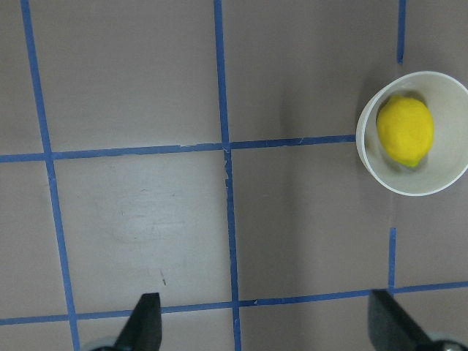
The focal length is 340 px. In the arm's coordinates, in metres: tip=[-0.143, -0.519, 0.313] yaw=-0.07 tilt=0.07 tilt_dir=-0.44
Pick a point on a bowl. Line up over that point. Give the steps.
Bowl: at (444, 95)
Spot straight below the gripper: (231, 186)
Offset right in the picture ≈ 0.267 m
Offset up in the picture ≈ 0.117 m
Picture right, in the arm's axes = (cos(yaw), sin(yaw)) = (cos(-0.07), sin(-0.07)) = (0.998, -0.070)
Picture up, in the arm's axes = (-sin(yaw), cos(yaw)) = (0.070, 0.998)
Move = offset right · picture right + offset up · picture up = 0.267 · (0.998, -0.070) + 0.117 · (0.070, 0.998) = (0.275, 0.098) m
New position = tip + move = (-0.143, -0.519) + (0.275, 0.098) = (0.132, -0.421) m
Length of the move = √(0.275² + 0.098²) = 0.292 m
Lined up already (within 0.02 m)? 0.292 ≥ 0.02, so no
